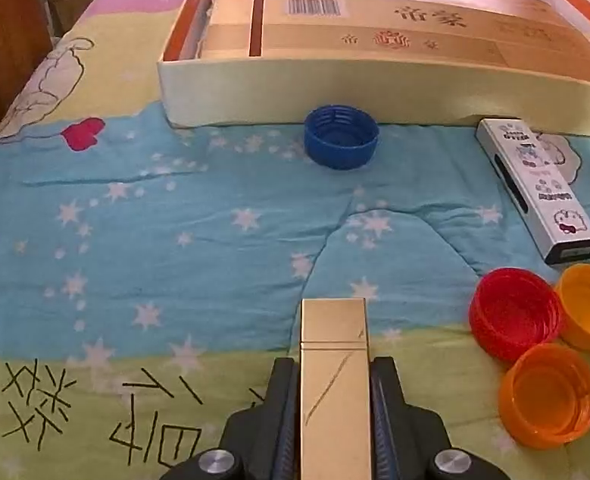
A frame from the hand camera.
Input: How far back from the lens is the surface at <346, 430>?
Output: ~10.3 cm
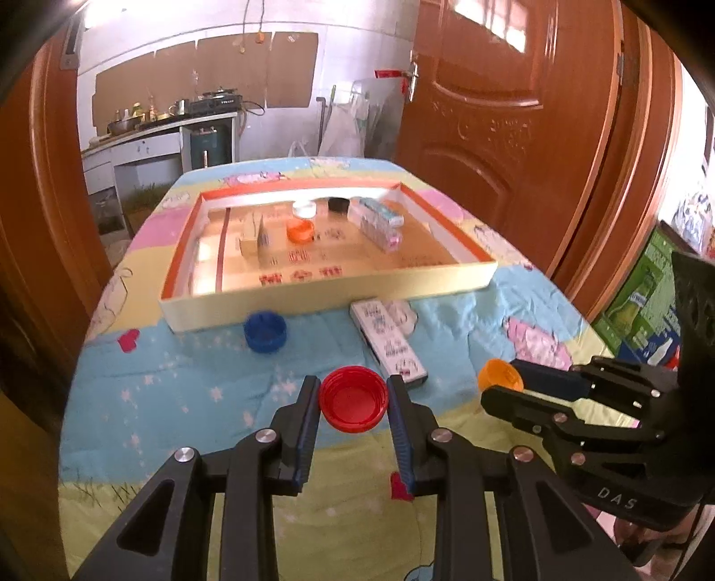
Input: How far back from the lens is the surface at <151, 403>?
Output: ~13.3 cm
